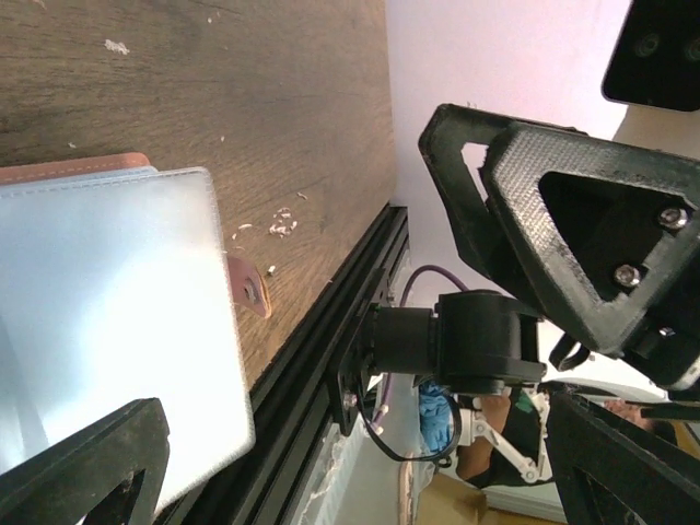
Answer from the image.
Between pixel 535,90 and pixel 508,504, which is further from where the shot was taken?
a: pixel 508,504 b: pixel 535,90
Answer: a: pixel 508,504
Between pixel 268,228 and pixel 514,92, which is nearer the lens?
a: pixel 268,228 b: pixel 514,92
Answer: a: pixel 268,228
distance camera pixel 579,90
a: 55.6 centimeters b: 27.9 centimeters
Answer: a: 55.6 centimeters
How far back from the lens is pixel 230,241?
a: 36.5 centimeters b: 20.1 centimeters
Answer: b: 20.1 centimeters
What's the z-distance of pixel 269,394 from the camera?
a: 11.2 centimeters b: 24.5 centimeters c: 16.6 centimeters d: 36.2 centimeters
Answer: b: 24.5 centimeters
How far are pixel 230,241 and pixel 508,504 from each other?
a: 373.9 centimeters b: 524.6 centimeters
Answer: a: 373.9 centimeters
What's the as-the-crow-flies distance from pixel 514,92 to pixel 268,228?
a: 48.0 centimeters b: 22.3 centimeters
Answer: a: 48.0 centimeters
